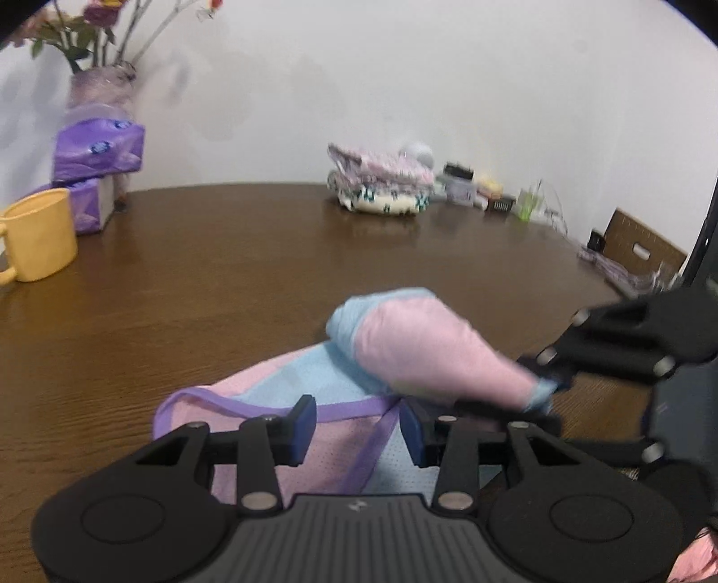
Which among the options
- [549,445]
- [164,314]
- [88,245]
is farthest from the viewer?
[88,245]

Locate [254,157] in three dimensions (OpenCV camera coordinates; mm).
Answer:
(-216, -341, 603)

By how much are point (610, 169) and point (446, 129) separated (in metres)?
1.148

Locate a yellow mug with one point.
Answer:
(38, 233)

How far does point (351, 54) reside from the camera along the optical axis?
1.784ft

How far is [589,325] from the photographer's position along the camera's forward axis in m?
0.138

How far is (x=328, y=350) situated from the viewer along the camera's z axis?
0.237m

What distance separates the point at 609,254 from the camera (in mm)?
1097

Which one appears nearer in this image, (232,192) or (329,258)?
(329,258)

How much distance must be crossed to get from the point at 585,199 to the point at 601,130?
36.4 centimetres

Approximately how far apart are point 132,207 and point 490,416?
1.810 ft

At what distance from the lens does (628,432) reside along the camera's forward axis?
0.228 m

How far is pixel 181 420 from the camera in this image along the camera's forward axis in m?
0.166

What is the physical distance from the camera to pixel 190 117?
488mm

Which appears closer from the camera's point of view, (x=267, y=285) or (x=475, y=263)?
(x=267, y=285)

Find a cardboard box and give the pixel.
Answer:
(642, 247)

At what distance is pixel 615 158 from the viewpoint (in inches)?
45.37

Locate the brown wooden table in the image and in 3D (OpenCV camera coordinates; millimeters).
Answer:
[225, 251], at (-150, -80, 345)

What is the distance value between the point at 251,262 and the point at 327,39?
549 millimetres

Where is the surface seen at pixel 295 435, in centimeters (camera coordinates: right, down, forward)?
(-2.2, 3.8, 10.8)
